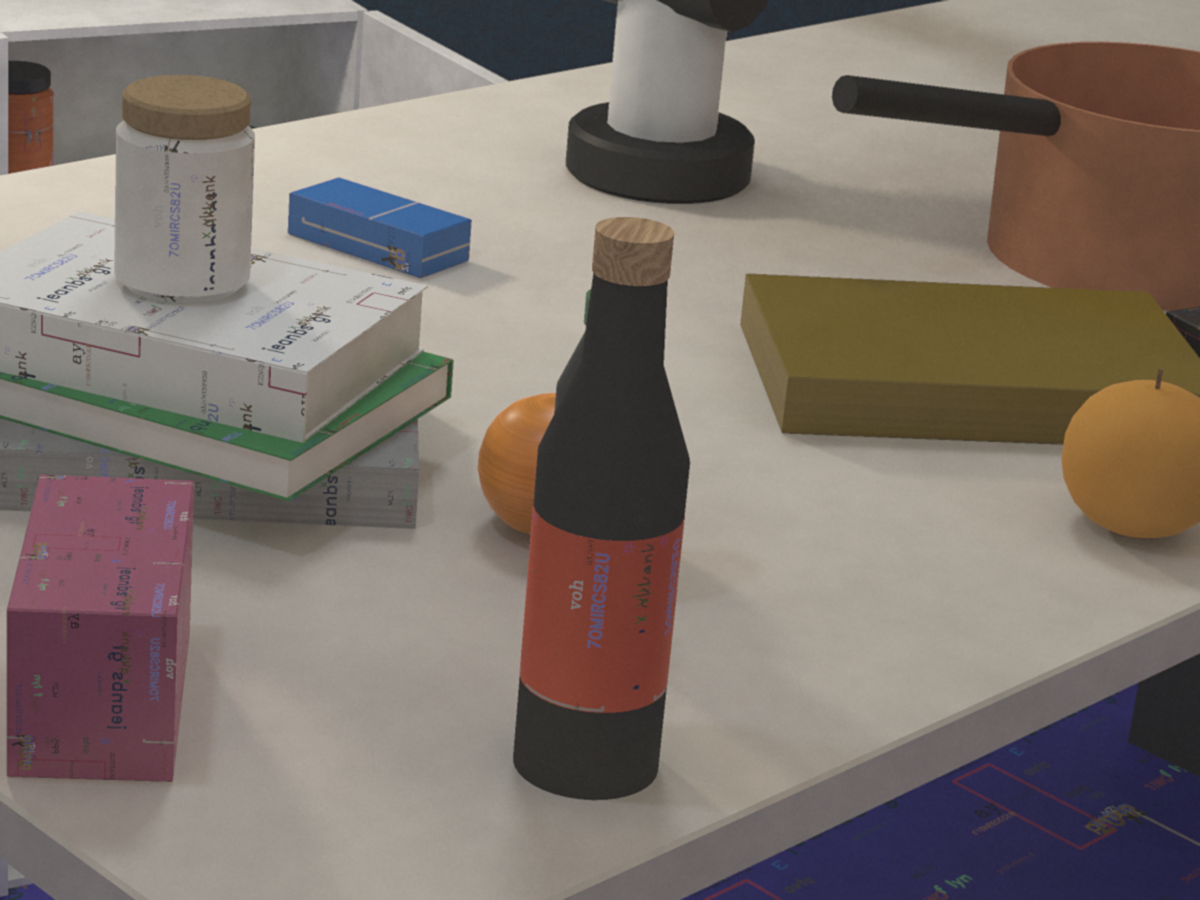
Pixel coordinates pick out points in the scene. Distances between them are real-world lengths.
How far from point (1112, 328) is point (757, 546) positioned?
0.334m

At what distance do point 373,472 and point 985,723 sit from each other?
31.3 centimetres

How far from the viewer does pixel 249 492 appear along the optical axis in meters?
1.339

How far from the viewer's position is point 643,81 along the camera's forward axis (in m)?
1.835

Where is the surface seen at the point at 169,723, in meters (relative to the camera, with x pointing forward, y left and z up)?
(1.107, 0.169, -0.107)

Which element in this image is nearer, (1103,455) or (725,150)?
(1103,455)

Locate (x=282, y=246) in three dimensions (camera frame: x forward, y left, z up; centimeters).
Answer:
(170.4, 19.1, 12.3)

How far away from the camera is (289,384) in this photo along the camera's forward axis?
1.296 m

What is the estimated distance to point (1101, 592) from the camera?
1351mm

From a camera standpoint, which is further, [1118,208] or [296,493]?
[1118,208]

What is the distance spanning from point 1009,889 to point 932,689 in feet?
5.343

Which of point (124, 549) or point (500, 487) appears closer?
point (124, 549)

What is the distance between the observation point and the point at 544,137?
1953 mm

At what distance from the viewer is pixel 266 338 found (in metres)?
1.326

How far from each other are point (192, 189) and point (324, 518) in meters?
0.167

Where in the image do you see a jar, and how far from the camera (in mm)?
(184, 189), 1329 mm

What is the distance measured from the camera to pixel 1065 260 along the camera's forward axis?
174.0cm

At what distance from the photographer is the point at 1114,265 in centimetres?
172.4
